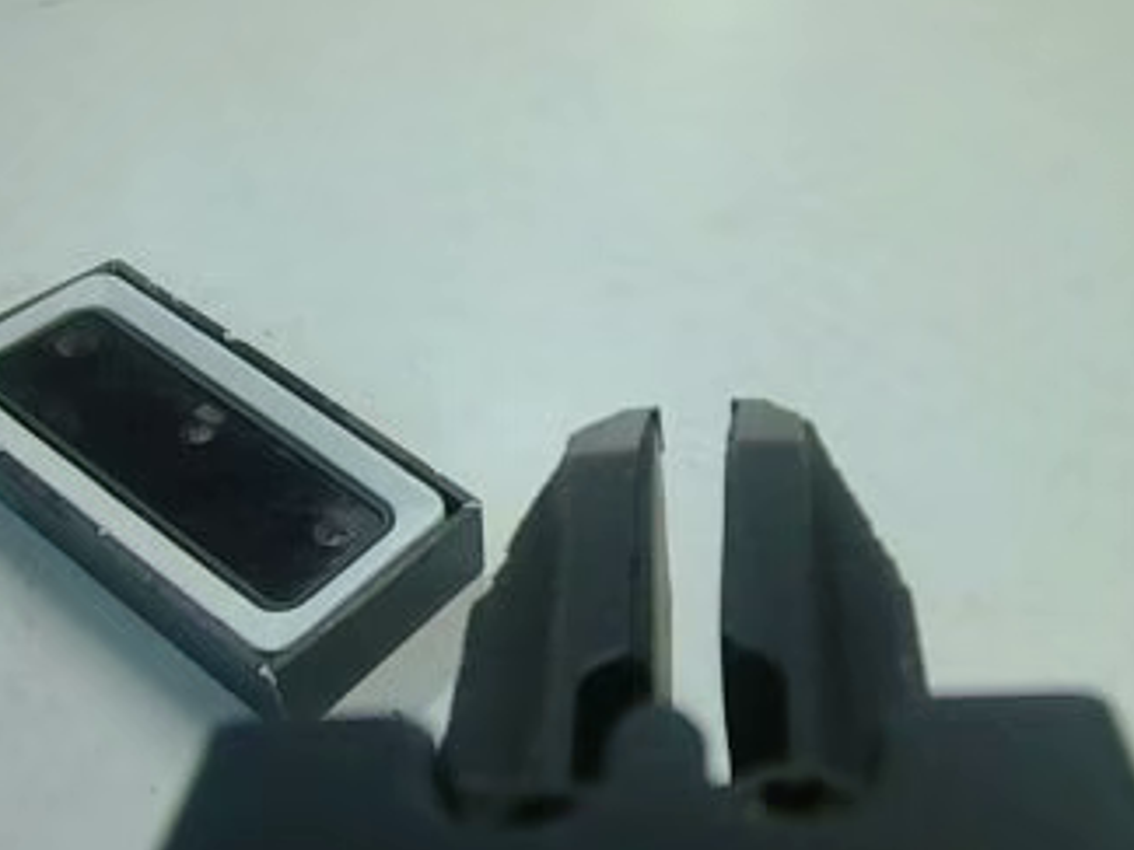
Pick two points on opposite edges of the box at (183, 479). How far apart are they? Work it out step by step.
True span ≈ 5.2 cm
Edges: (100, 581), (277, 365)
Span in the image = √((277 − 100)² + (581 − 365)²) = 279 px
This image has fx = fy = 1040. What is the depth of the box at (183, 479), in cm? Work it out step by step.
Depth = focal length × true span / span in the image = 1040 × 5.2 / 279 = 19.4 cm
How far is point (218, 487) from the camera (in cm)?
19.1
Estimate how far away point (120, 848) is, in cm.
16.5
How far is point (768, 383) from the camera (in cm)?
25.8
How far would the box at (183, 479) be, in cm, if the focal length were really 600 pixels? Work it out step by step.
Depth = focal length × true span / span in the image = 600 × 5.2 / 279 = 11.2 cm
